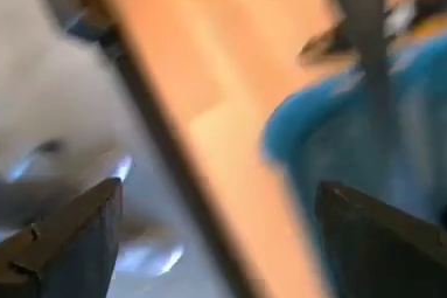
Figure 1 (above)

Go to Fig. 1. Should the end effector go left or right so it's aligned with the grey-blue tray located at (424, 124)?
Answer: right
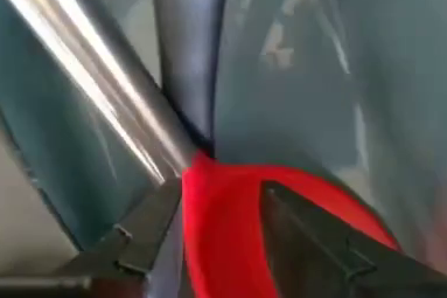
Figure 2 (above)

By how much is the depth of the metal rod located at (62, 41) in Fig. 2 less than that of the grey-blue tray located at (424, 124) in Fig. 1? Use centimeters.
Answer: 15.4 cm
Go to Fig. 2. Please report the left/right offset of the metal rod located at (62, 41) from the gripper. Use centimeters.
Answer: left by 4.2 cm
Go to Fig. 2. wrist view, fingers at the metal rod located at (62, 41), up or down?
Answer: up
